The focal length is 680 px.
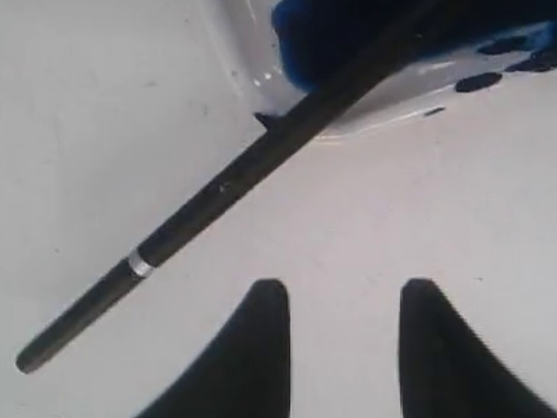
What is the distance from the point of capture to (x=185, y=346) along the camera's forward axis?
0.849 ft

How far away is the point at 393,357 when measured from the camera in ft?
0.79

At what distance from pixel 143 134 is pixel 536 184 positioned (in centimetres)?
13.2

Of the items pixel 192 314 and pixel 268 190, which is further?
pixel 192 314

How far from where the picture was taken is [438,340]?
0.307 feet

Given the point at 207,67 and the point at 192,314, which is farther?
the point at 192,314

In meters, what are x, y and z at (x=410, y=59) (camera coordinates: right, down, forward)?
(0.041, -0.046, 0.207)

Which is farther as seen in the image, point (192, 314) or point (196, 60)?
point (192, 314)

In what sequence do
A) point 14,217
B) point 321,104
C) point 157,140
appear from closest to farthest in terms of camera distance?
point 321,104 → point 157,140 → point 14,217

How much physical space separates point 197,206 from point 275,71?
56 mm

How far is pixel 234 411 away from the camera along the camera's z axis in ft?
0.26

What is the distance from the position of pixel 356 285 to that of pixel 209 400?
0.518 feet

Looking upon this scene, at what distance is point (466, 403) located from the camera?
3.12 inches

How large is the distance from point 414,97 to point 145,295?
12.2 cm

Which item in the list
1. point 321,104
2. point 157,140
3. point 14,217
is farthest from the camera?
point 14,217

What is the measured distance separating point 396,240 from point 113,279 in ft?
0.34

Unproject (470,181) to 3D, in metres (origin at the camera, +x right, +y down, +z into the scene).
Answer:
(0.062, -0.009, 0.217)

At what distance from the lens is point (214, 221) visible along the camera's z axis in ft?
0.79

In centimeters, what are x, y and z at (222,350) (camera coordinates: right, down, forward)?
(-0.7, 1.9, 9.4)

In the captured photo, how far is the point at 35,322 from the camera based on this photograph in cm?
27.1

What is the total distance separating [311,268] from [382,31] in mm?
85

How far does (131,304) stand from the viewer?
0.26 m

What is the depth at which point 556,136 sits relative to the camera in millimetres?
206
